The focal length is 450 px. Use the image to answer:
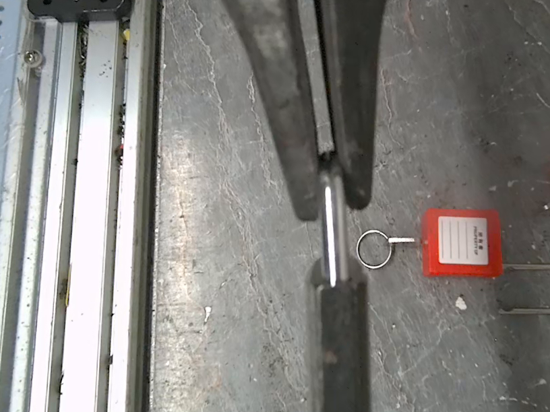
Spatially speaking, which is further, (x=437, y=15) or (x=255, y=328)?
(x=437, y=15)

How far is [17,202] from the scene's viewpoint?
1.081 ft

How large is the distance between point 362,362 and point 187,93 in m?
0.284

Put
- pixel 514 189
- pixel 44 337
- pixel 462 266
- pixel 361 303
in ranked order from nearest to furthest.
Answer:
pixel 361 303 < pixel 462 266 < pixel 514 189 < pixel 44 337

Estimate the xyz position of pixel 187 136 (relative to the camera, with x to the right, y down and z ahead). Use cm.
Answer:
(-5.8, -4.5, 32.7)

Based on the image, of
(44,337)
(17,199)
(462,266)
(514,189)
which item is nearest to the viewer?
(462,266)

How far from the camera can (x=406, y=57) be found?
12.53 inches

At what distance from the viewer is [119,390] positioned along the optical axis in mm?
295

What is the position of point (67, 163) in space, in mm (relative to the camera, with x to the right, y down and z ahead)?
(-137, -26, 335)

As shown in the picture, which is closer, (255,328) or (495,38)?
(255,328)

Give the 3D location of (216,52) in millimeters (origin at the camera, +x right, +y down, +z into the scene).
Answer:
(-39, -103, 339)

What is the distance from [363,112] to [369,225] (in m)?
0.221

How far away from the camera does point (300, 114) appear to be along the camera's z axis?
81 mm

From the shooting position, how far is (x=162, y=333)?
29.9cm

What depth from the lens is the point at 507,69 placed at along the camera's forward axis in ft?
1.005

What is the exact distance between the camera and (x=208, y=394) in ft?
0.939

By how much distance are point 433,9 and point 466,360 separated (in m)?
0.234

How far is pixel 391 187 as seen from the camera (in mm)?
299

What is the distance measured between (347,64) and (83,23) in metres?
0.338

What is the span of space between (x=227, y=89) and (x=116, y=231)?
11.8 centimetres

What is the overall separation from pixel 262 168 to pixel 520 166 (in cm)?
17.6

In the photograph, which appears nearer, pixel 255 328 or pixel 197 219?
pixel 255 328

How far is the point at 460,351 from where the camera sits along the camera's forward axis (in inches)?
10.61
